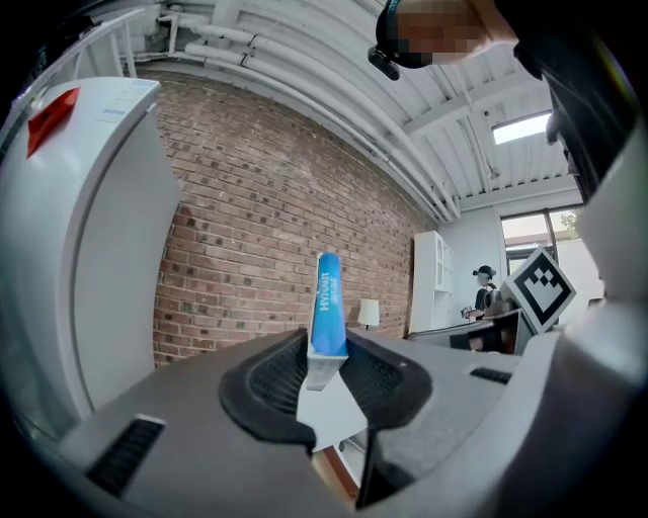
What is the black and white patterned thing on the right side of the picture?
A square marker board
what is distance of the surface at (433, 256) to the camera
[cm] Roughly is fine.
167 cm
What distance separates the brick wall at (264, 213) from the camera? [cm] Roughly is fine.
81 cm
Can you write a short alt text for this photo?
A fisheye view of a gripper holding a small blue and white item in a room with a brick wall and a white ceiling.
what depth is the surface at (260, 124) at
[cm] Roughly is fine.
79 cm
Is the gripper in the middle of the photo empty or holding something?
Holding something
